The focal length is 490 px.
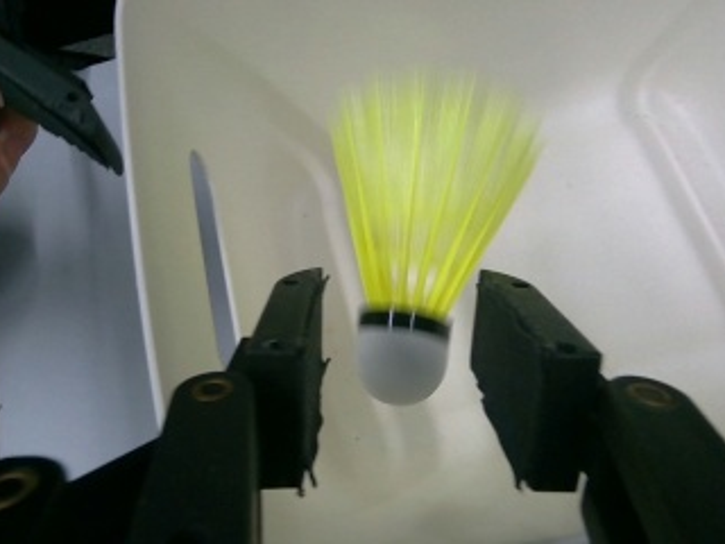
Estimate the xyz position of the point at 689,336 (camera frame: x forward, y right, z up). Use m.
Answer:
(0.238, 0.156, -0.031)

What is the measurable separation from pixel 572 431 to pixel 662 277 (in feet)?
0.707

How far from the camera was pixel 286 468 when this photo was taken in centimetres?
6.3

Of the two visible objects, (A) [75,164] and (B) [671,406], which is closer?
(B) [671,406]

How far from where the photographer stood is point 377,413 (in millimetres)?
238

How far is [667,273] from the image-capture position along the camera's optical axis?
0.815 ft

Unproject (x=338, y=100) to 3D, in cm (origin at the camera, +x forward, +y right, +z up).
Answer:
(23.5, -1.2, 8.2)

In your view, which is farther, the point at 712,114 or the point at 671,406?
the point at 712,114

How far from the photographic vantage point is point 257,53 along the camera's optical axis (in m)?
0.191

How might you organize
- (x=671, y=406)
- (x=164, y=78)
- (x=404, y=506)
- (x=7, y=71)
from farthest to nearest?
1. (x=404, y=506)
2. (x=164, y=78)
3. (x=7, y=71)
4. (x=671, y=406)

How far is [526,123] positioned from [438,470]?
188mm

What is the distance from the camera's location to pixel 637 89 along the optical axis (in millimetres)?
272

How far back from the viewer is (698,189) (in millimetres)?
258

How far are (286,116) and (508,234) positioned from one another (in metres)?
0.128

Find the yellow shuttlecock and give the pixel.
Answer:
(415, 248)

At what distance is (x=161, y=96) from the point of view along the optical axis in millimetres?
148

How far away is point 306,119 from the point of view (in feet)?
0.784

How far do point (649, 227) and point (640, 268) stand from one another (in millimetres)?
23
